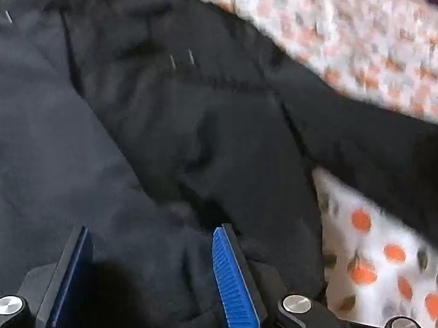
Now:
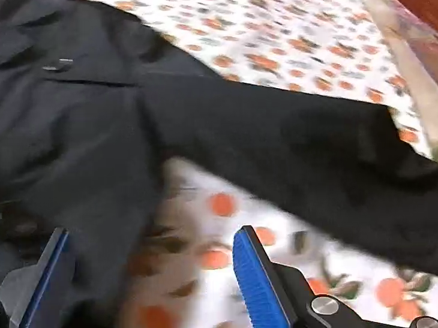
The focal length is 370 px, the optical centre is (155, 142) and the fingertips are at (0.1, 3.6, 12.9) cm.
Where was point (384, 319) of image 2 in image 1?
out of view
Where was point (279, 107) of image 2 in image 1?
[403, 129]
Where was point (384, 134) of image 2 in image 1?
out of view
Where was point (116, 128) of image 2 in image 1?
[263, 135]
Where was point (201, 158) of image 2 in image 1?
[343, 173]
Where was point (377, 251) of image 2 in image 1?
out of view
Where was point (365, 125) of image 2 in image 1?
out of view
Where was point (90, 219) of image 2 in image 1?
[264, 231]
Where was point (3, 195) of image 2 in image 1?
[166, 198]
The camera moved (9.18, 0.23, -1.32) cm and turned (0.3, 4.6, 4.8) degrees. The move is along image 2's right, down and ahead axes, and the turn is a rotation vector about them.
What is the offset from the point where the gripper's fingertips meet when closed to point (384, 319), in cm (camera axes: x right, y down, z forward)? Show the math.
Same point in image 1: out of view, so can't triangulate
Depth ≈ 19.9 cm
Right of the camera ≈ 15.9 cm
Down from the camera ≈ 12.3 cm
From the fingertips = (right, down, depth) - fingertips = (15.9, 12.3, 19.9) - (0.1, 3.6, 12.9) = (15.8, 8.7, 7.0) cm
If I closed now, would that point be between the fingertips? no
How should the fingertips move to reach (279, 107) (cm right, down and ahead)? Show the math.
Same point in image 1: (403, 129)
Lens distortion: too large to triangulate
Depth ≈ 29.0 cm
Right of the camera ≈ 10.1 cm
Down from the camera ≈ -2.9 cm
From the fingertips = (right, down, depth) - fingertips = (10.1, -2.9, 29.0) - (0.1, 3.6, 12.9) = (10.0, -6.5, 16.1) cm
If I closed now, would that point be between the fingertips? no
